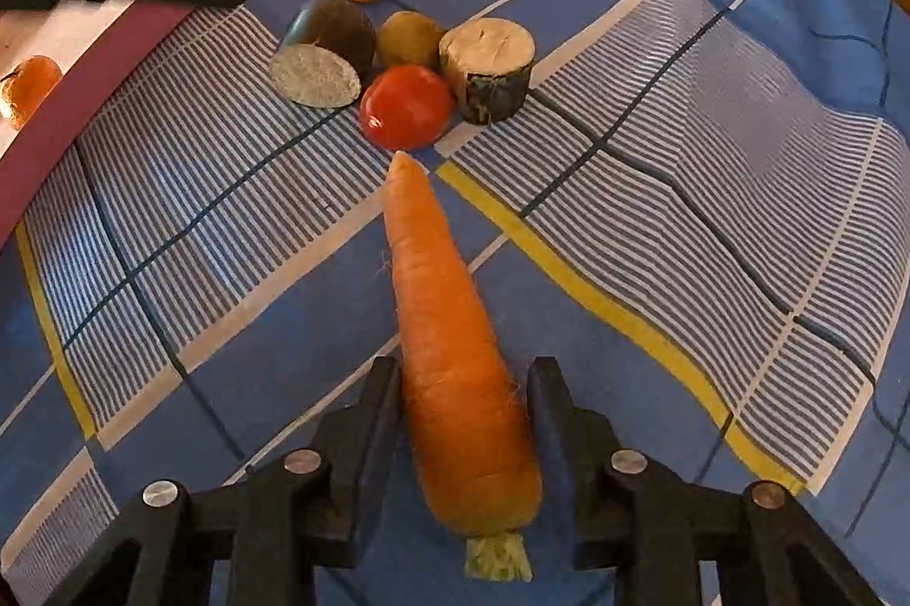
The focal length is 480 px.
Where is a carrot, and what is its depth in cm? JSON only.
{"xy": [475, 463], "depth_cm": 9.7}
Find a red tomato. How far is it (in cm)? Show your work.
Position in the image: (406, 104)
Edges: (360, 107), (453, 107)
Size in the image = 453 - 360 = 93 px
Actual size ~ 3.1 cm
Distance = focal length * actual size / size in the image = 480 * 3.1 / 93 = 16.0 cm
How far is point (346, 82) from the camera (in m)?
0.157
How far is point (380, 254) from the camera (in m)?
0.147
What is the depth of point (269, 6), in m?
0.195
